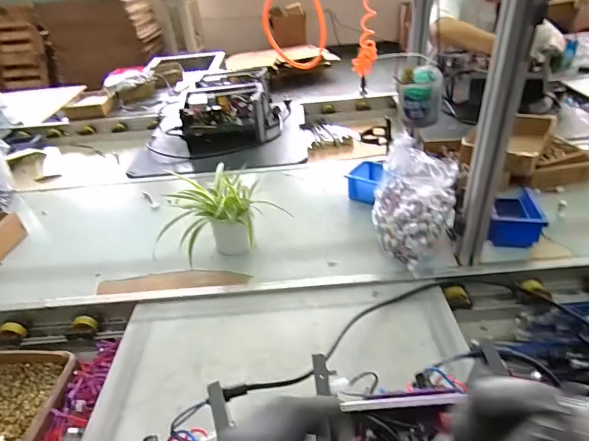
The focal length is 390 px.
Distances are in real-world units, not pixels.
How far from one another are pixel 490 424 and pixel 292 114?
57.26 inches

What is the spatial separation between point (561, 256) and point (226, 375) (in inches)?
27.69

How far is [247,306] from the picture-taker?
0.750 m

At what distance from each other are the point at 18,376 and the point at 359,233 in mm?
730

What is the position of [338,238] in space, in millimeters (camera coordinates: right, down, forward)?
(99, 40, 877)

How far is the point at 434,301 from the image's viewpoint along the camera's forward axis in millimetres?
731

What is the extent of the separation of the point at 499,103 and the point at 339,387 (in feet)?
1.580

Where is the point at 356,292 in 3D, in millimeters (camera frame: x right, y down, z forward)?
(121, 140, 761)

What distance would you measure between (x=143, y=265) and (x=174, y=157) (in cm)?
59.7

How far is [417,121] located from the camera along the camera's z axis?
0.581m

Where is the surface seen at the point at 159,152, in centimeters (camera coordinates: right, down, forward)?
(-47.6, -23.9, 138.6)

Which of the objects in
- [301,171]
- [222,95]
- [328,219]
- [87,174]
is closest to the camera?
[328,219]

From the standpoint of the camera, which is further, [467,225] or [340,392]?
[467,225]

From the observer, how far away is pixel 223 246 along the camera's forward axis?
0.866 m

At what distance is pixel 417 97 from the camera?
0.552 metres

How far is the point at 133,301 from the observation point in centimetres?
80.2

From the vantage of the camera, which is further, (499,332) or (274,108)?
(274,108)

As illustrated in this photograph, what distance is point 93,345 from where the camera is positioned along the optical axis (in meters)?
0.762

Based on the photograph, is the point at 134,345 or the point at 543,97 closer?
the point at 134,345

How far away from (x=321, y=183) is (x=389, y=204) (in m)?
0.360

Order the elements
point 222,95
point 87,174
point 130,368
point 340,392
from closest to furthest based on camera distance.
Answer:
point 340,392 < point 130,368 < point 222,95 < point 87,174

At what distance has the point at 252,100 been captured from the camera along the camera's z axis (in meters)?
1.327

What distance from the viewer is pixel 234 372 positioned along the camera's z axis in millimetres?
648
